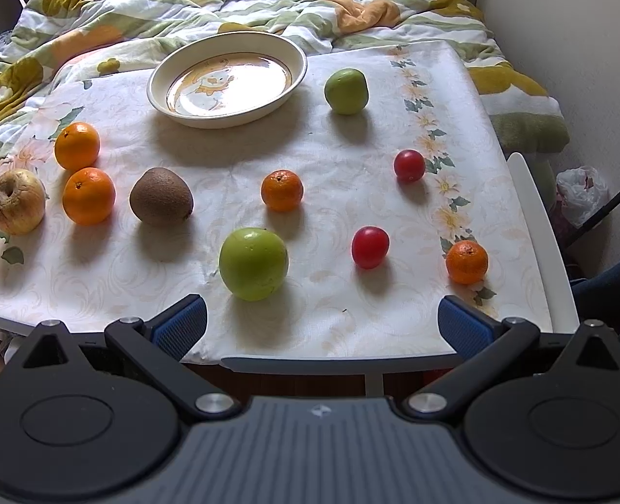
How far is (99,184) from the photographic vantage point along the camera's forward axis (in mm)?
288

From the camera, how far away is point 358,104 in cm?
35.8

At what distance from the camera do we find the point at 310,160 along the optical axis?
34.5cm

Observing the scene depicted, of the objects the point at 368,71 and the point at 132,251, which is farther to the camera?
the point at 368,71

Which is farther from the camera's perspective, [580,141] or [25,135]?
[580,141]

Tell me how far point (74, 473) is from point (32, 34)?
1343 mm

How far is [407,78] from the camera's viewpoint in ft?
1.361

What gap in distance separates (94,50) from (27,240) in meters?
0.782

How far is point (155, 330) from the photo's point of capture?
96 millimetres

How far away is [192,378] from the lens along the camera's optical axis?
6.8cm

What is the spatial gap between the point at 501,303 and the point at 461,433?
0.815 feet

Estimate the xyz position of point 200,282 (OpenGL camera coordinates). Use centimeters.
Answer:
(-8.8, -2.6, -28.2)

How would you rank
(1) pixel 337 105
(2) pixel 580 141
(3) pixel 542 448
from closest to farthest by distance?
(3) pixel 542 448 < (1) pixel 337 105 < (2) pixel 580 141

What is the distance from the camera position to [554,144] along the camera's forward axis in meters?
0.535

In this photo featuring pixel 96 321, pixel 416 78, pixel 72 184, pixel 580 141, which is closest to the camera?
pixel 96 321

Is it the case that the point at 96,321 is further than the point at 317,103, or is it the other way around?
the point at 317,103

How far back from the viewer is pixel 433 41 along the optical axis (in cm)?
44.4

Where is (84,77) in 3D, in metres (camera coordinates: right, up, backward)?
(-0.562, 0.411, -0.689)

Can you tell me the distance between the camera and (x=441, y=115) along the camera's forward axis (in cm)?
37.9

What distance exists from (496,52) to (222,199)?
0.847m

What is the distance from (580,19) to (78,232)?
106.9cm

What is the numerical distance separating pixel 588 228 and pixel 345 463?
27.44 inches

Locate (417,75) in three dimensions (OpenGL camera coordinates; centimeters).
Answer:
(14.1, 22.8, -42.0)
